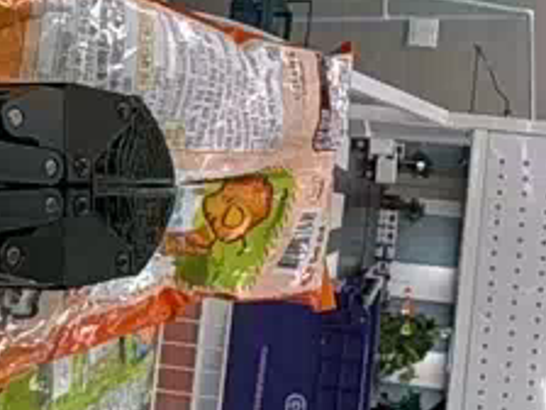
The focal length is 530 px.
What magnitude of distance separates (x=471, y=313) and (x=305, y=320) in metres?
0.685

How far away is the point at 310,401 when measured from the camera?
1198mm

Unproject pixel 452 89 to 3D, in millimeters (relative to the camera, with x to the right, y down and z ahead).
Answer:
(730, -472, 2056)

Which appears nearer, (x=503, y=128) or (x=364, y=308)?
(x=503, y=128)

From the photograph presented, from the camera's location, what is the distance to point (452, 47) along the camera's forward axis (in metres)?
2.059

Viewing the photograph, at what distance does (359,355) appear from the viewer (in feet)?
3.790

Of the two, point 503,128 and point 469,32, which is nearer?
point 503,128

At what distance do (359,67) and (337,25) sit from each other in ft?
0.663

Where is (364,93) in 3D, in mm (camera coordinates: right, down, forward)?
(78, -95, 441)

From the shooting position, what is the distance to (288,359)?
1203mm

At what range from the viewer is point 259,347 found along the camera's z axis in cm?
122.3

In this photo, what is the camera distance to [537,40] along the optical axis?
200.2 cm

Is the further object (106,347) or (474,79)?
(474,79)

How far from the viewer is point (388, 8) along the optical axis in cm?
213.1

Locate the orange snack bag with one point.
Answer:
(249,98)

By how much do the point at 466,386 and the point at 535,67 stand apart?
6.111ft

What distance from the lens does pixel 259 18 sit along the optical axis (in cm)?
197.1

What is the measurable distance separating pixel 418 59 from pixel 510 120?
1691mm
